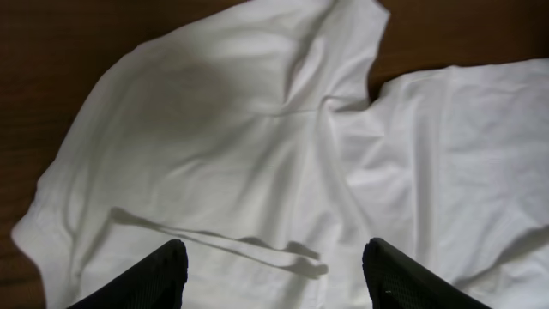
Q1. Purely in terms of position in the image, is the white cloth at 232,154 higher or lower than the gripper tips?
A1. higher

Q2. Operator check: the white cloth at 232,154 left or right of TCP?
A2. left

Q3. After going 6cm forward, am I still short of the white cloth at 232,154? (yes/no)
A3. yes

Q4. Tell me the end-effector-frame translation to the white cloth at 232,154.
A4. 3.4cm to the left, 2.3cm down and 12.5cm forward

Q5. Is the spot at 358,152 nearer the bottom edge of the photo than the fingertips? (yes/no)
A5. no

